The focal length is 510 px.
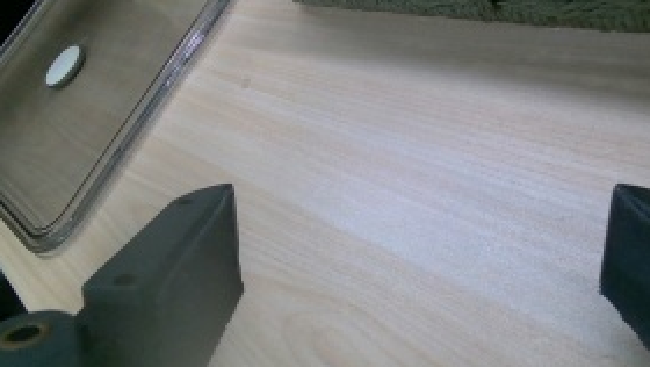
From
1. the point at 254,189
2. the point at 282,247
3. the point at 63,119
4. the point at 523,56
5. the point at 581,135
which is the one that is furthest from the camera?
the point at 63,119

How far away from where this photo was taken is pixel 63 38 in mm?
430

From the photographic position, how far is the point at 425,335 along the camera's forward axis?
0.141m

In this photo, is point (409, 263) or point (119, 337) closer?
point (119, 337)

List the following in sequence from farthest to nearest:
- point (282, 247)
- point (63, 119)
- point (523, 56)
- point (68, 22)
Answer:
point (68, 22)
point (63, 119)
point (282, 247)
point (523, 56)

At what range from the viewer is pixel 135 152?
282mm

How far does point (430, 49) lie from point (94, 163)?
0.207 metres

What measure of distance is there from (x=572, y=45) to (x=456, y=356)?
0.102 meters

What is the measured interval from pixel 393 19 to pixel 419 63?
1.20 inches

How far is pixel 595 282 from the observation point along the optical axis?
0.120 meters

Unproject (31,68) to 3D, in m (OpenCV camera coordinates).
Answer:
(-0.242, -0.096, 0.442)

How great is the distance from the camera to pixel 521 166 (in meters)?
0.146

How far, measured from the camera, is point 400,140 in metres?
0.177

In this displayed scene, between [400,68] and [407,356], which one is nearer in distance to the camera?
[407,356]

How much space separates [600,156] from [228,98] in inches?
6.89

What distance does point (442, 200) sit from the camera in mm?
157

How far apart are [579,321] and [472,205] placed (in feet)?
0.148

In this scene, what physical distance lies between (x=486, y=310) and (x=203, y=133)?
167mm

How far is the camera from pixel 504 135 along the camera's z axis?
15.3cm

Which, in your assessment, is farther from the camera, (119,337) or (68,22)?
(68,22)

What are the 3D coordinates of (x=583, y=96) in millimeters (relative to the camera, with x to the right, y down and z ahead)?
(77, -26, 143)

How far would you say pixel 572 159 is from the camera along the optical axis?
0.450 feet

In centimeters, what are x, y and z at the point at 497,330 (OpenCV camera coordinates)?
(4.6, 3.9, 12.9)
